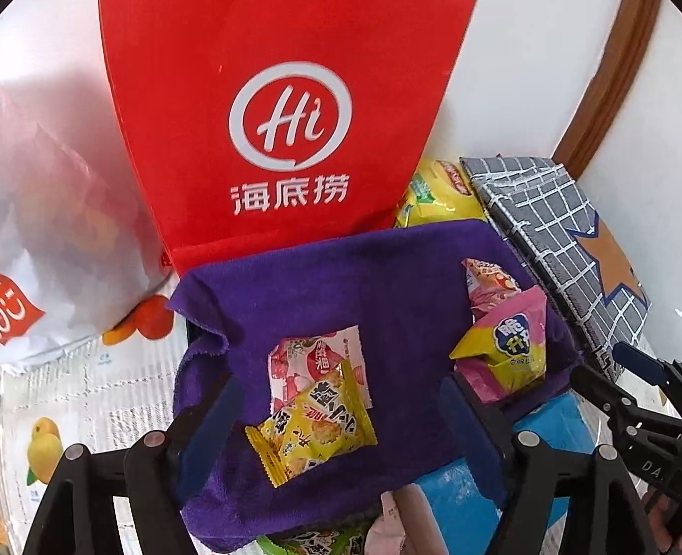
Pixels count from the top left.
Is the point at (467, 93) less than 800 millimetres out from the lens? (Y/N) Y
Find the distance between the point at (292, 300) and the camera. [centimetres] 27.3
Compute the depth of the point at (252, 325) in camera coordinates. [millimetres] 254
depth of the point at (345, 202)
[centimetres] 26.2
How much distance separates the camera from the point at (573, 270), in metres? 0.324
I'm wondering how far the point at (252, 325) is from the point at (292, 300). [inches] 1.7
